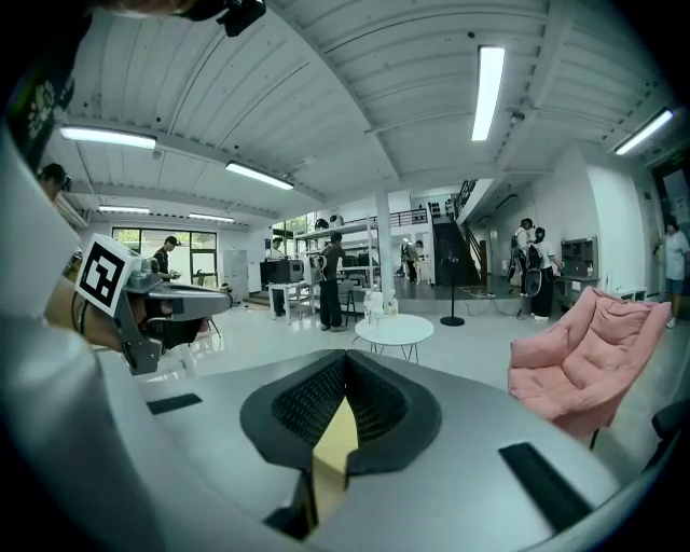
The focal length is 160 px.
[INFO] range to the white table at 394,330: 0.91 m
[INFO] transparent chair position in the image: not in the image
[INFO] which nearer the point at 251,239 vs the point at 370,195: the point at 370,195
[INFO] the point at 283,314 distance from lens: 3.58 m
